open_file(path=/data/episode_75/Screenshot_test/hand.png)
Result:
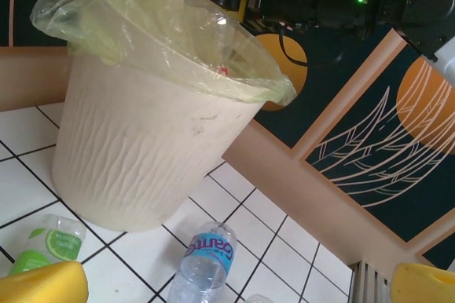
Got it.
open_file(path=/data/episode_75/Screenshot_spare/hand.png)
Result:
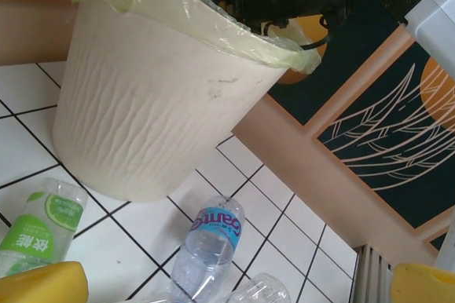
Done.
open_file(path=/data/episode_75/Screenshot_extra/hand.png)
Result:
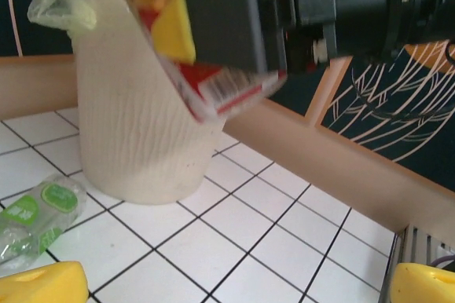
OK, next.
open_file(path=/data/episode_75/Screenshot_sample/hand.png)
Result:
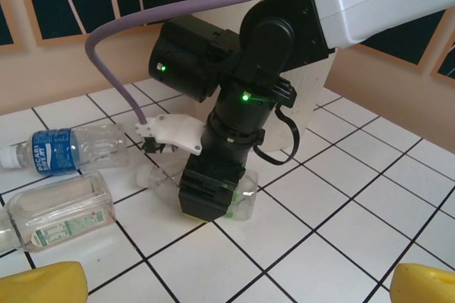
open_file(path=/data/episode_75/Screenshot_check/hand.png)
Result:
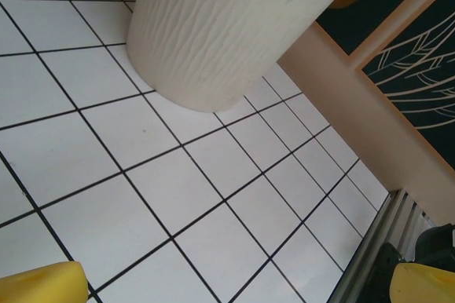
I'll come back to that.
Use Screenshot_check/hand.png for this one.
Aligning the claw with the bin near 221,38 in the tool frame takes 2.0 cm left and 4.2 cm up.
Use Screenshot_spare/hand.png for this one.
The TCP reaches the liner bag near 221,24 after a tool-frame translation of 1.4 cm left, 6.3 cm up and 21.6 cm forward.
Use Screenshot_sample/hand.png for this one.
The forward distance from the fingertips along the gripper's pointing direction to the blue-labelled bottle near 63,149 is 30.8 cm.
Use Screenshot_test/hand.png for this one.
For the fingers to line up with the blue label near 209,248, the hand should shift 3.9 cm left.
